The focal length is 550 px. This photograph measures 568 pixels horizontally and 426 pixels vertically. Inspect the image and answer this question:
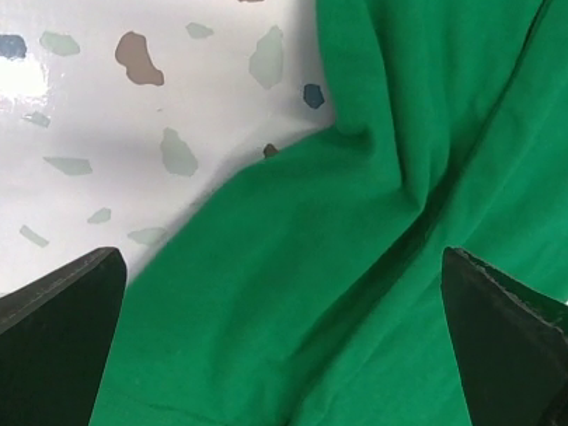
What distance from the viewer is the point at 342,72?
0.616ft

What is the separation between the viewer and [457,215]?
21.1 centimetres

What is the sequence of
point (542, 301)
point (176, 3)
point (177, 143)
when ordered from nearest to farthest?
1. point (542, 301)
2. point (176, 3)
3. point (177, 143)

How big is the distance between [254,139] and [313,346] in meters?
0.097

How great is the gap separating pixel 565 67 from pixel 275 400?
18.5cm

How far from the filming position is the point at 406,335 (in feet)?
0.818

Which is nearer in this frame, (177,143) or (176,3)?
(176,3)

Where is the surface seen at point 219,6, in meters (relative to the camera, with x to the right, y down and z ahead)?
(-0.021, -0.068, 0.175)

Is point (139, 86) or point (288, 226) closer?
point (139, 86)

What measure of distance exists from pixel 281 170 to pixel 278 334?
7.4 centimetres

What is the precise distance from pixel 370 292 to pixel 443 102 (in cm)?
8.4

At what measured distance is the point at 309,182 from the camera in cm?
20.1

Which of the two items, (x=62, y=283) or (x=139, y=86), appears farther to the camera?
(x=139, y=86)

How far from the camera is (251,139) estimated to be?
0.651 feet

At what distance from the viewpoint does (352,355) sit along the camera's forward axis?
238 millimetres

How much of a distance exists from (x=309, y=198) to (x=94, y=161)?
0.077 m

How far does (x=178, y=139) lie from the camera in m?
0.193

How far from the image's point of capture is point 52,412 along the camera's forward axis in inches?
4.37

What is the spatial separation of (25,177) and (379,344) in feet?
0.517

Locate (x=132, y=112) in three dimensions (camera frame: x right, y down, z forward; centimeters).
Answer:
(-5.1, -3.4, 18.5)

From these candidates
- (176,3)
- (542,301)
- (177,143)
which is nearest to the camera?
(542,301)

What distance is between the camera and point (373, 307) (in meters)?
0.230

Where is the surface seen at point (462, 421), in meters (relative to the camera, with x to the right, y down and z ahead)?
(0.093, 0.108, 0.288)
